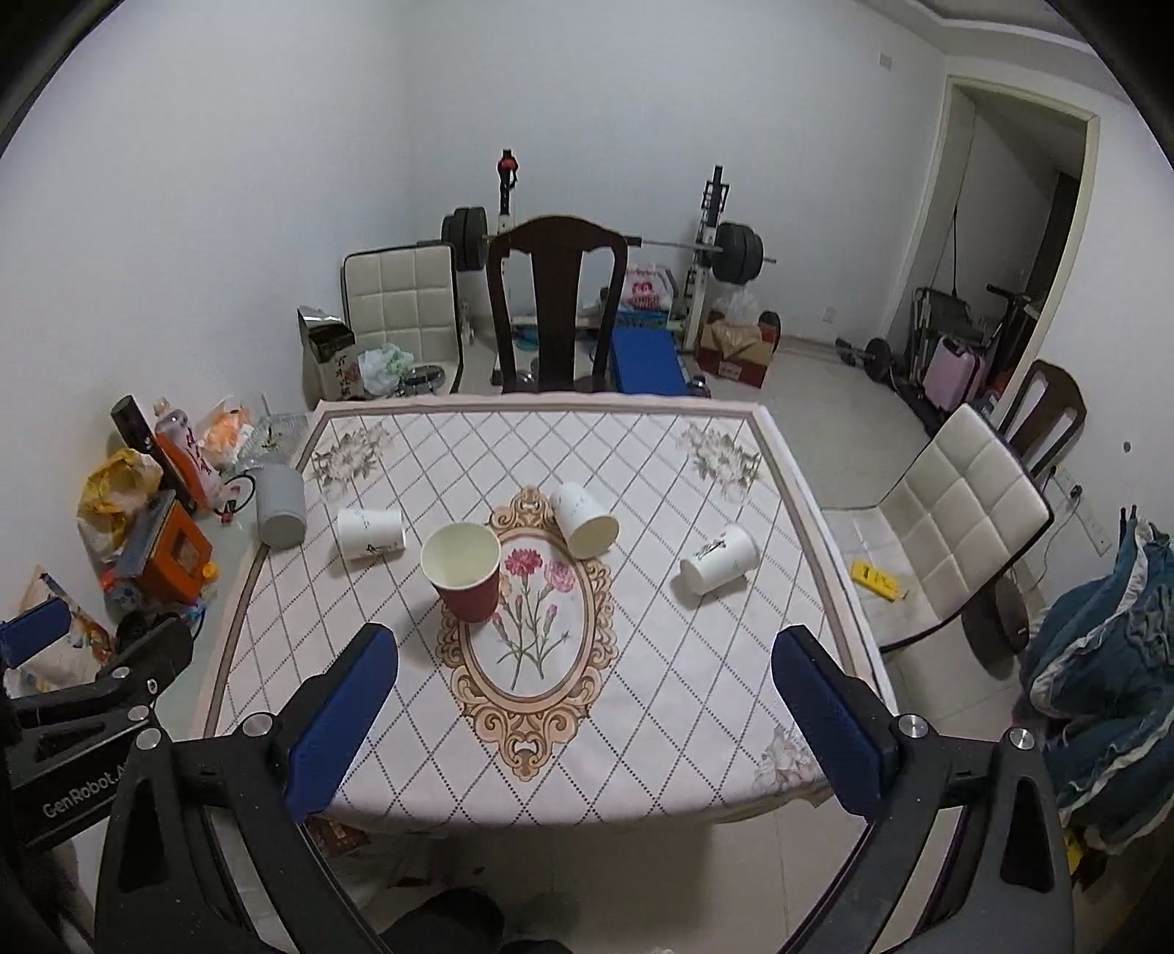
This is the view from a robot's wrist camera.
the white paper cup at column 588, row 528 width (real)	6.4 cm.
